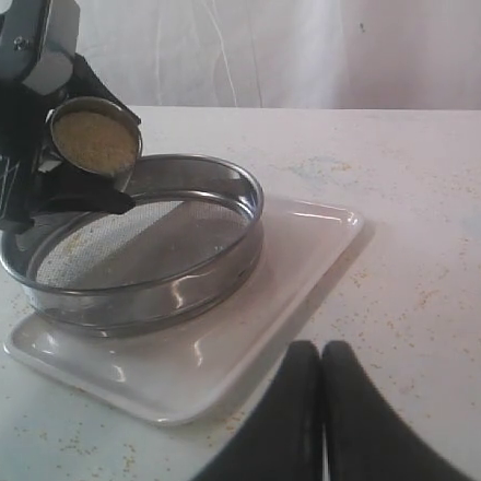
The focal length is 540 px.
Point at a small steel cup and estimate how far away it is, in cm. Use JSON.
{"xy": [96, 138], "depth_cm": 36.2}
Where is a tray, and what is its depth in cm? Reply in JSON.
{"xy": [255, 323], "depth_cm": 38.9}
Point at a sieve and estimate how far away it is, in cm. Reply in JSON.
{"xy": [180, 274], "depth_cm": 36.3}
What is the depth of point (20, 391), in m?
0.361
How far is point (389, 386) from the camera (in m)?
0.329
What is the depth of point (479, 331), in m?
0.359
